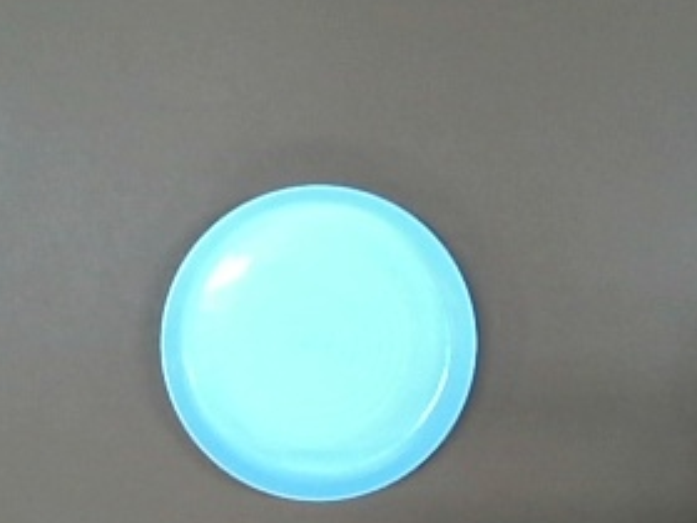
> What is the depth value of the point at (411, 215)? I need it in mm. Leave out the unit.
591
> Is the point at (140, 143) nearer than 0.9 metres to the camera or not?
yes
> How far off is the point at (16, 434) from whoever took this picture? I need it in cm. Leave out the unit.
57.7
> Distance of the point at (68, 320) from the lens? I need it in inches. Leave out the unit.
22.9
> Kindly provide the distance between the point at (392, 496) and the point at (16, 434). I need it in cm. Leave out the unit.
23.4
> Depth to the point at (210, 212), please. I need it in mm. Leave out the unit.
586
